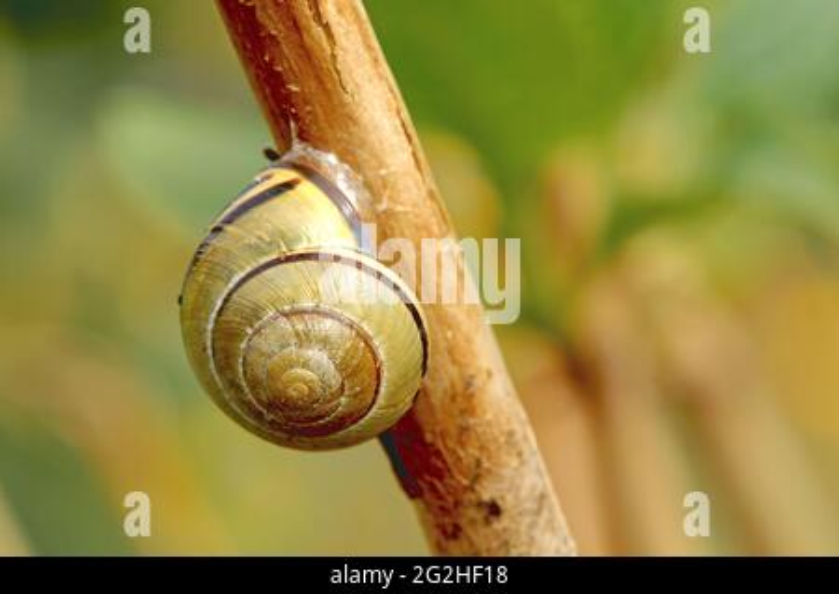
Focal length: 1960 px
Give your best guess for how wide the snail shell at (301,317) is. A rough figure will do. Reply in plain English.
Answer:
A gripper closing on the snail shell at (301,317) needs an opening of about 20 mm.
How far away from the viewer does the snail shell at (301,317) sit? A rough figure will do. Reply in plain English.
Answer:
By my estimate, the snail shell at (301,317) is 142 mm from the camera.
